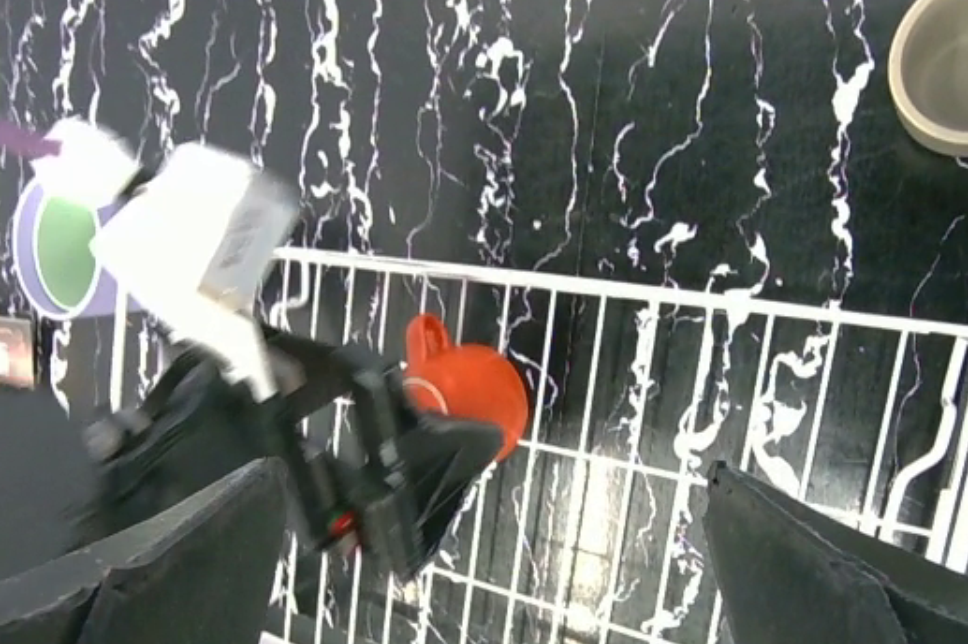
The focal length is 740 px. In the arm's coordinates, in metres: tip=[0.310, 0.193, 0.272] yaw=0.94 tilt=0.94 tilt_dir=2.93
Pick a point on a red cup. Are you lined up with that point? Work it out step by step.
Red cup: pixel (457, 380)
Where the gripper would land if lowered straight down: (742, 400)
Gap right in the image ≈ -0.110 m
Gap up in the image ≈ 0.012 m
Image right, in the arm's axes = (cos(yaw), sin(yaw)) = (cos(0.94), sin(0.94)) = (0.590, 0.808)
Image up, in the arm's axes = (-sin(yaw), cos(yaw)) = (-0.808, 0.590)
Move = gap right · image right + gap up · image up = -0.110 · (0.590, 0.808) + 0.012 · (-0.808, 0.590) = (-0.075, -0.082) m
Goal = tip + move = (0.310, 0.193) + (-0.075, -0.082) = (0.235, 0.111) m
Length of the move = √((-0.075)² + (-0.082)²) = 0.111 m
Lined up (within 0.02 m)? 0.111 ≥ 0.02, so no
